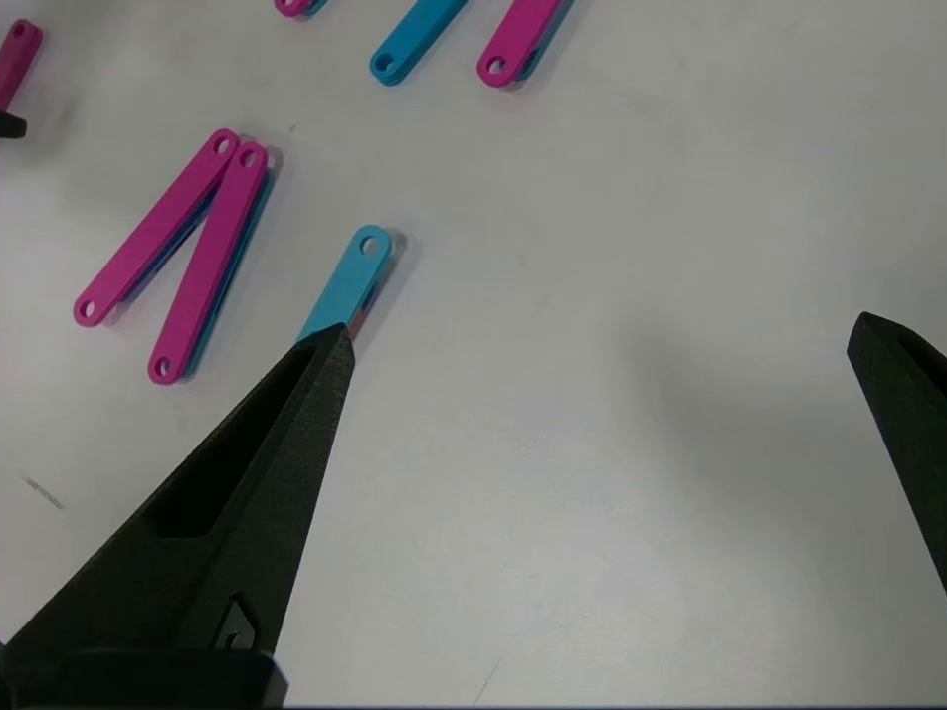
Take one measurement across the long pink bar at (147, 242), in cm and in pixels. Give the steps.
True size ≈ 12.9 cm
Endpoints: (80, 325), (236, 134)
Size in pixels = sqrt((236 - 80)^2 + (325 - 134)^2) = 247 px
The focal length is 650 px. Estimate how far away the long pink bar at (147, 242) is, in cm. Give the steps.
Depth = focal length * true size / size in pixels = 650 * 12.9 / 247 = 33.9 cm
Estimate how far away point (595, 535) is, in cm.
25.5
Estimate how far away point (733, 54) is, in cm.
27.6
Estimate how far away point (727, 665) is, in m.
0.234
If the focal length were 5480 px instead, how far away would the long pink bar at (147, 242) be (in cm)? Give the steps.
Depth = focal length * true size / size in pixels = 5480 * 12.9 / 247 = 286.2 cm
